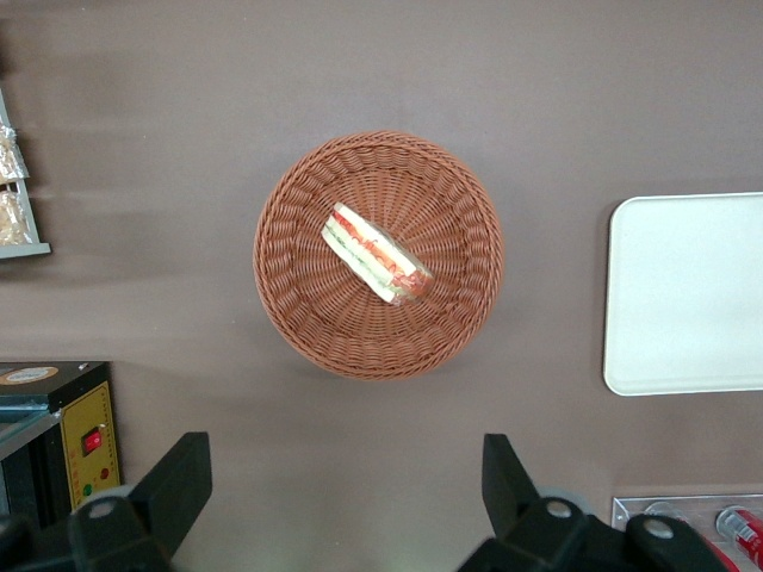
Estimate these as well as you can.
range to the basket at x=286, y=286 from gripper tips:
0.429 meters
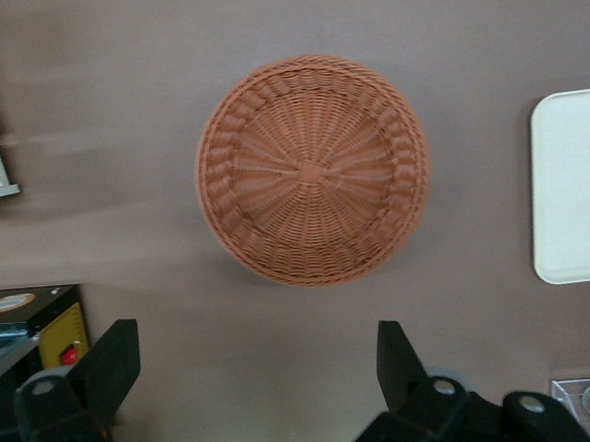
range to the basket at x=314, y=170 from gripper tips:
0.399 meters
